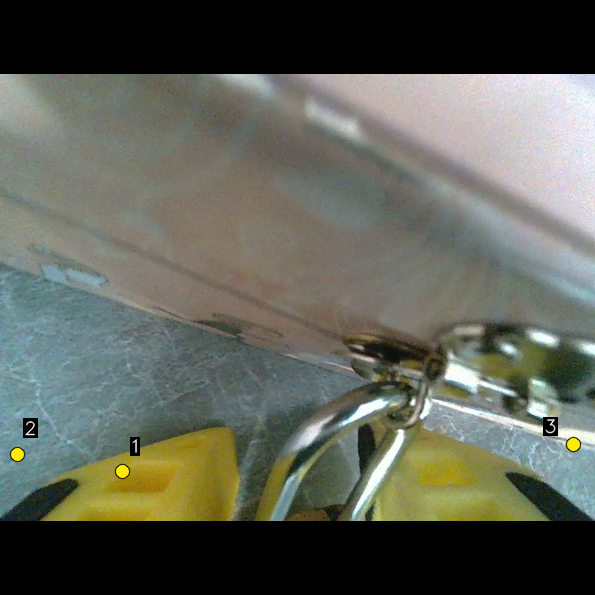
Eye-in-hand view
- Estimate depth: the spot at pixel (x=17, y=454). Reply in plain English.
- The depth is 3.1 inches.
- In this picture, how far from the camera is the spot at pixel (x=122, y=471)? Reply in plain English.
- Depth: 2.6 inches.
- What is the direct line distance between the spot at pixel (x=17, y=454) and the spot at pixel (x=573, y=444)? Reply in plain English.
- Around 6.6 inches, point to point.
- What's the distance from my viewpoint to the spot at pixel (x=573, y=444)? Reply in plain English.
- Depth: 5.1 inches.
